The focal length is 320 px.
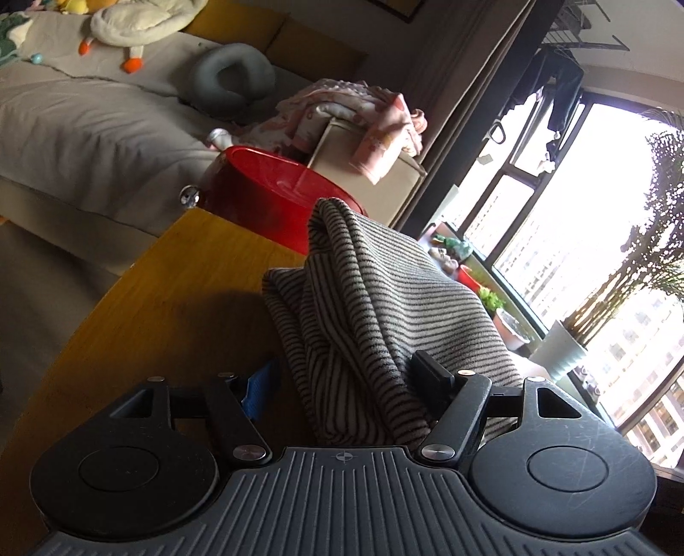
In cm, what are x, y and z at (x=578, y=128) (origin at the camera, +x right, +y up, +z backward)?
(217.7, 142.5, -211.0)

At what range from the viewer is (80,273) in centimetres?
68.5

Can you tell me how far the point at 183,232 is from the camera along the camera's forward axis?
0.238 metres

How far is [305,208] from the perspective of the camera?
1.152 ft

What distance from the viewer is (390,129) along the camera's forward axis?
0.589 meters

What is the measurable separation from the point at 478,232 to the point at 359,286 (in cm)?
347.8

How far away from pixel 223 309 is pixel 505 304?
2.645 meters

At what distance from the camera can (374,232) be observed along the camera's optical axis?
18.8 cm

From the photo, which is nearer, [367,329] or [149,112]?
[367,329]

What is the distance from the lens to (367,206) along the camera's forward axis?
693 mm

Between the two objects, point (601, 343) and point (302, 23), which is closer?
point (302, 23)

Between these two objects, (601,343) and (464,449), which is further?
(601,343)

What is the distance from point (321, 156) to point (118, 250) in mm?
550

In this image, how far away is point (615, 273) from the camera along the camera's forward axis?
138.0 centimetres

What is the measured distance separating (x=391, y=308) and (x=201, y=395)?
0.091 meters

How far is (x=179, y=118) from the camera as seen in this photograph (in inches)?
29.79

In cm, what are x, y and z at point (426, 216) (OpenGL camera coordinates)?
(36.3, 28.4, -134.0)

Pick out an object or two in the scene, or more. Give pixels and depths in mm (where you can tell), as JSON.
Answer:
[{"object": "grey ring cushion", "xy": [231, 81]}, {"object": "striped cloth", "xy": [376, 308], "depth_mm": 142}, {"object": "red tub", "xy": [278, 188], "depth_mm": 370}, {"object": "table", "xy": [171, 300], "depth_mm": 177}]
